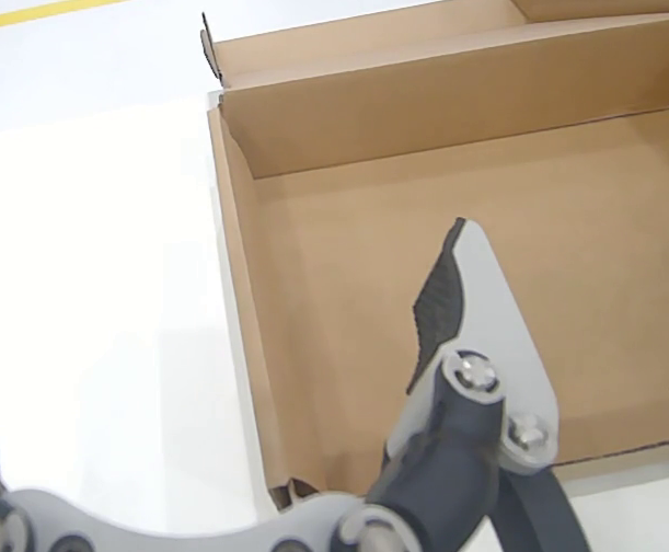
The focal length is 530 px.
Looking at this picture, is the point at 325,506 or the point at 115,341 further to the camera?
the point at 115,341

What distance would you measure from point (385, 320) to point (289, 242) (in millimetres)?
72

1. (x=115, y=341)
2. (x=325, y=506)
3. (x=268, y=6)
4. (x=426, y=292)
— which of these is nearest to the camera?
(x=325, y=506)

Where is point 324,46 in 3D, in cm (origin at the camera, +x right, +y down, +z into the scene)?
(-0.5, -22.9, 52.1)

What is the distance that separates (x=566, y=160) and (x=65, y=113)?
141.9 centimetres

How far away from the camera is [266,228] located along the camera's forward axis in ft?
1.09

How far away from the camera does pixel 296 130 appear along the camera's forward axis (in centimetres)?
33.8

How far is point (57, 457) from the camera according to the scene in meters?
0.26

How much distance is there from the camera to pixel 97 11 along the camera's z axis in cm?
165.8

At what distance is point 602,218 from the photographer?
0.35 m

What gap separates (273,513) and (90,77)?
5.201ft

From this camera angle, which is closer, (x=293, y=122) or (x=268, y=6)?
(x=293, y=122)

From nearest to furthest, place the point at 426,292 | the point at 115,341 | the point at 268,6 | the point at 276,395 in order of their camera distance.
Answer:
the point at 426,292, the point at 276,395, the point at 115,341, the point at 268,6

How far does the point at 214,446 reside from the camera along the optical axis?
27.2cm

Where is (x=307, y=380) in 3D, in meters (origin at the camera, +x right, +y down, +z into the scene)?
(-0.014, 0.052, 0.281)

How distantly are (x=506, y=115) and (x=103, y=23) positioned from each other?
1.72 metres

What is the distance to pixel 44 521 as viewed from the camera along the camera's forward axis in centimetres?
6.1

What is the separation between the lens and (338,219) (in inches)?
13.38

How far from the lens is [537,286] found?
1.047 ft

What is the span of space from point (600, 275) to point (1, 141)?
0.42 metres

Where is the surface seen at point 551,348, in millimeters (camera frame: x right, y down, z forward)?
(103, 34, 299)
